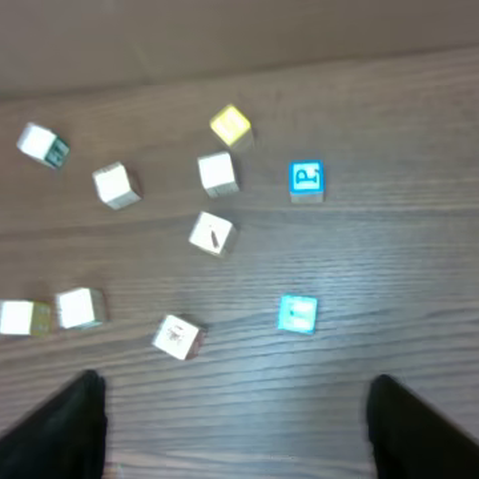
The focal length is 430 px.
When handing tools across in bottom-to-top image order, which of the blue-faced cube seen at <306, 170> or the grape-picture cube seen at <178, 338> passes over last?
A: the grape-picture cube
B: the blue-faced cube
B
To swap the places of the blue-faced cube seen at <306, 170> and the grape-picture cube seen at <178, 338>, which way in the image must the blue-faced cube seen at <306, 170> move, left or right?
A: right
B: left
B
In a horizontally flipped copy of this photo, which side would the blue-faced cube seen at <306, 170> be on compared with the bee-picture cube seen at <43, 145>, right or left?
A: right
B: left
B
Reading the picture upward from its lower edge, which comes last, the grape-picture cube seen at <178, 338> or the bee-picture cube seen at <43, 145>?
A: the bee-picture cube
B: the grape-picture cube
A
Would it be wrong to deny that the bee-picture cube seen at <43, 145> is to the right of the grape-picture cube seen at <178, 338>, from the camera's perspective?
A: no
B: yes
A
